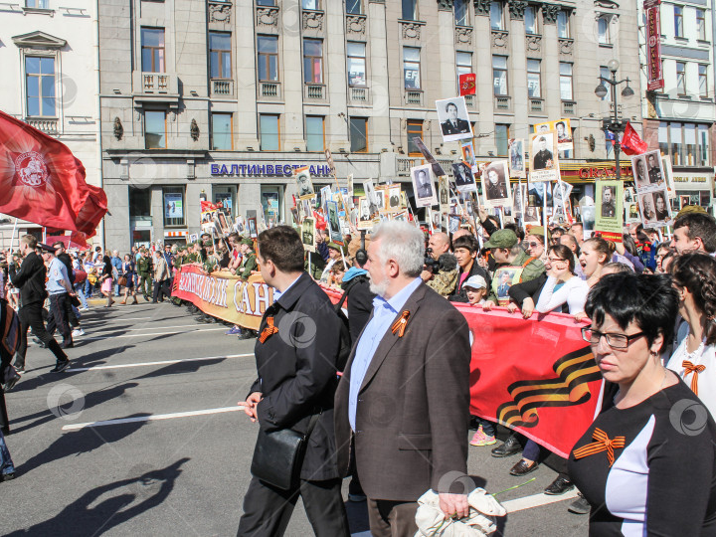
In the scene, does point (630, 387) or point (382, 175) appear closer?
point (630, 387)

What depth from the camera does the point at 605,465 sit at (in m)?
1.96

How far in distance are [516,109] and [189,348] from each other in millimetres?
31204

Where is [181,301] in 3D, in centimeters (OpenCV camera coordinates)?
(-588, 111, 2057)

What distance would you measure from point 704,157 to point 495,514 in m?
47.6

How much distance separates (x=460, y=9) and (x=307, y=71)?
10566mm

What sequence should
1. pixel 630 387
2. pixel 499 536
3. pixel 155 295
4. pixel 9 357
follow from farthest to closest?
1. pixel 155 295
2. pixel 9 357
3. pixel 499 536
4. pixel 630 387

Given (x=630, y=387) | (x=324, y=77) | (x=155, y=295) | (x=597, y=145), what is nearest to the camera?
(x=630, y=387)

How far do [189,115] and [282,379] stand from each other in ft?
98.1

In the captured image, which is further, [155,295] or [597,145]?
[597,145]

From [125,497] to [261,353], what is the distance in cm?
229

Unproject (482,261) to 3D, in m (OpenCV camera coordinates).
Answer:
(2.21, -0.13, 10.96)

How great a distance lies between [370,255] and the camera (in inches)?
117

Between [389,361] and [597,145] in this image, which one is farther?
[597,145]

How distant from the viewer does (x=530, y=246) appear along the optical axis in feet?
24.4

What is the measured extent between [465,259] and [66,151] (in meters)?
6.95

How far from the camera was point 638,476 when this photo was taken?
1.89 metres

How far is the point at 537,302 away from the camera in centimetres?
583

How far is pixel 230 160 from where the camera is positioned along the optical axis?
31.4 m

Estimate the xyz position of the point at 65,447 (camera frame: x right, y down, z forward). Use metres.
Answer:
(-2.83, 1.72, 5.95)

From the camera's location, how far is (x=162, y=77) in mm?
29892

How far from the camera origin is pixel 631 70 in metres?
40.6

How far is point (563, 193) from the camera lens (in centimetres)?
1581
